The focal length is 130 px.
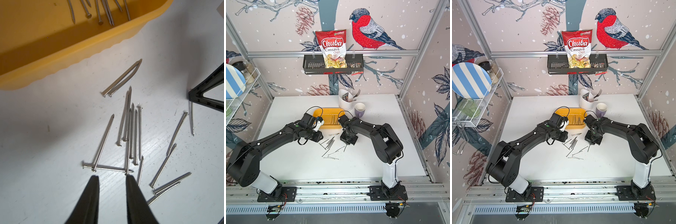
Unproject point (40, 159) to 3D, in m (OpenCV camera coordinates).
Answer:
(-0.087, 0.054, 0.156)

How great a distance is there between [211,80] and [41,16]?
22.5 centimetres

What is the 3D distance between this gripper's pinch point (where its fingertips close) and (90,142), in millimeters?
81

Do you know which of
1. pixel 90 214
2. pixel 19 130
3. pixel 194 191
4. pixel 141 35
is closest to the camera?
pixel 90 214

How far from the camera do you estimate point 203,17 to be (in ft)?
0.709

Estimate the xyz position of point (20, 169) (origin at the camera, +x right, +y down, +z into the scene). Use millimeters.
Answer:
(-107, 63, 151)

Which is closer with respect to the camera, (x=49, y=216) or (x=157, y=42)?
(x=49, y=216)

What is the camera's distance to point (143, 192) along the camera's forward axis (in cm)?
18.9

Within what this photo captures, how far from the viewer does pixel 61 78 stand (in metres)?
0.161

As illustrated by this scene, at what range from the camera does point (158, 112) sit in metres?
0.195

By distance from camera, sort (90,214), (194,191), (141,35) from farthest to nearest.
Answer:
1. (194,191)
2. (141,35)
3. (90,214)

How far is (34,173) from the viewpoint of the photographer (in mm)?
154

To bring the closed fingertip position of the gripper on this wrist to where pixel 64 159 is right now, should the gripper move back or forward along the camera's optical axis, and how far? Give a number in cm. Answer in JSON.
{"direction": "forward", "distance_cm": 6.6}

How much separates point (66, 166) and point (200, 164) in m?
0.218

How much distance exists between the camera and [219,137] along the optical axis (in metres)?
0.226

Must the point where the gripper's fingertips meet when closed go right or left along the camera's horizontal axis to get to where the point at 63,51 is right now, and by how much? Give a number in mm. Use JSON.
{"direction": "left", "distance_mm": 40}

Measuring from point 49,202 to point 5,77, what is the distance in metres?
0.145

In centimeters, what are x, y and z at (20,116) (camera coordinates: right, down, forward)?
(-10.8, 0.4, 15.1)

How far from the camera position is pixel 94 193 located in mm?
78

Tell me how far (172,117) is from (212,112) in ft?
0.286

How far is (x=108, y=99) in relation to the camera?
176 millimetres

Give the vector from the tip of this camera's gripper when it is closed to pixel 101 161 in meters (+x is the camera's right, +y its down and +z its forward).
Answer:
(-0.016, 0.015, 0.078)

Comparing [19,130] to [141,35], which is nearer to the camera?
[19,130]

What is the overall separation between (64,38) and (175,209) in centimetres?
28.9

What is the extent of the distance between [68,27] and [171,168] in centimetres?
24.3

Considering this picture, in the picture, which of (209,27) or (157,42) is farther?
(209,27)

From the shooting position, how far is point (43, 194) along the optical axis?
0.515 feet
